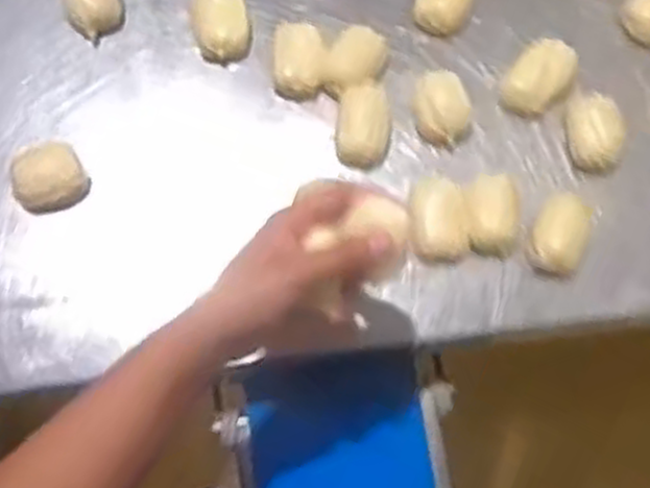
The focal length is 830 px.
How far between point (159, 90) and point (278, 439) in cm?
31.2

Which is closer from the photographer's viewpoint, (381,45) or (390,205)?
(390,205)

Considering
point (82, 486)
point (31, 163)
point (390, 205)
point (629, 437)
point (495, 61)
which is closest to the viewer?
point (82, 486)

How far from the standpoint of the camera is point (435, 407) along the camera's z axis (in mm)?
725

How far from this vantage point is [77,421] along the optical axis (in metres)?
0.444

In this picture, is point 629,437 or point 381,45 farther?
point 629,437

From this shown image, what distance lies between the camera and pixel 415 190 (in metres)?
0.656

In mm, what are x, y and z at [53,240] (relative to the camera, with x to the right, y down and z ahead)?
(-216, -3, 658)

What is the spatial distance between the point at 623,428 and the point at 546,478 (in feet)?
0.533

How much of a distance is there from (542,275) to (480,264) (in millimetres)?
48

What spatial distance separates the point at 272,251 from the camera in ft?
1.602

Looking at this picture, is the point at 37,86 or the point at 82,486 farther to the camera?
the point at 37,86

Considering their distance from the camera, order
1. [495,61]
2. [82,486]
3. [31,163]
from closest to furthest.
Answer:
[82,486] → [31,163] → [495,61]

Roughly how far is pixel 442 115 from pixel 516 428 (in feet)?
3.125

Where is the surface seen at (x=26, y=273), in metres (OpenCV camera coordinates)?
(-0.235, 0.023, 0.648)

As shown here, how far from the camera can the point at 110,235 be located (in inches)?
26.34

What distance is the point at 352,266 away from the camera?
18.73 inches

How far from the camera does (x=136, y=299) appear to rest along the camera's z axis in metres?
0.662

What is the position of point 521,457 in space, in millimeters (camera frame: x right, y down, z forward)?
(351, 382, 1484)

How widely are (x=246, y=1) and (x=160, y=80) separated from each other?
0.100 meters

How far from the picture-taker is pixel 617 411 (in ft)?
4.830

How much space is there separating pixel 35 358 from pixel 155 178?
6.75 inches

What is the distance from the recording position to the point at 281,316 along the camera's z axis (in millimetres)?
476
